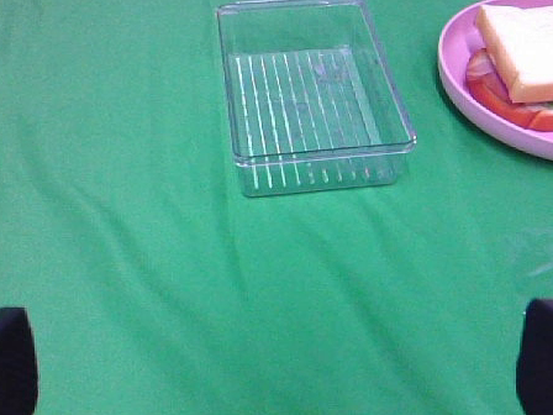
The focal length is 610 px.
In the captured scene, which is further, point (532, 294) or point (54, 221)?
point (54, 221)

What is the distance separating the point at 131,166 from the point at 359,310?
21.1 centimetres

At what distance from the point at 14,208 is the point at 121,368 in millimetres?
158

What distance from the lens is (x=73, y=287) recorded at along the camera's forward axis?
1.353 feet

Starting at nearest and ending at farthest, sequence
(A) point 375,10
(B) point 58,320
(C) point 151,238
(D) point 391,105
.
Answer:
(B) point 58,320 < (C) point 151,238 < (D) point 391,105 < (A) point 375,10

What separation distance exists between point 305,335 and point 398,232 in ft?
0.353

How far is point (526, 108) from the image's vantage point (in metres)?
0.493

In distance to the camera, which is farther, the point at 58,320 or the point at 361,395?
the point at 58,320

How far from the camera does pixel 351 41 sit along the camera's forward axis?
0.567 metres

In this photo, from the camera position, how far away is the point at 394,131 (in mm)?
467

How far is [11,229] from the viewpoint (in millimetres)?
442

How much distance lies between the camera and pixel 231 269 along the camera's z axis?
422 millimetres

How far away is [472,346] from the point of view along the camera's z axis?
0.390 meters

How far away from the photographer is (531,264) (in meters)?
0.429

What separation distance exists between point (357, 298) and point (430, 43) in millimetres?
295

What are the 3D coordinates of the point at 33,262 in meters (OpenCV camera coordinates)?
(-0.167, 0.038, 0.424)

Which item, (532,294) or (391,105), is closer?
(532,294)

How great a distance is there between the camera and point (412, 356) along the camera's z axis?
0.385 m

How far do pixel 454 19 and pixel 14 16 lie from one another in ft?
1.394

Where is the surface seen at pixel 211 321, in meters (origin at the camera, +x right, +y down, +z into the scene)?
(-0.042, 0.074, 0.398)

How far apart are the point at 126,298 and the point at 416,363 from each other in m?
0.191

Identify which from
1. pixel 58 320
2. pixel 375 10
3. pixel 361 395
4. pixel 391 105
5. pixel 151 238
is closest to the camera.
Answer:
pixel 361 395

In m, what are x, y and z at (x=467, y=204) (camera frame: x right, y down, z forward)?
(0.144, -0.002, 0.462)
